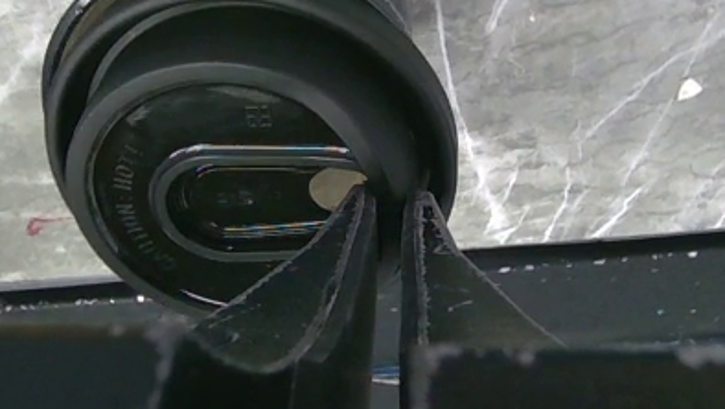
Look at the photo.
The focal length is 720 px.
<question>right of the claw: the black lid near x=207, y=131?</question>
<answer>nope</answer>
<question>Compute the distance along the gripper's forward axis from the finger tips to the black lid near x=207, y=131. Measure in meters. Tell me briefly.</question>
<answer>The gripper's remaining advance to be level with the black lid near x=207, y=131 is 0.009m.</answer>
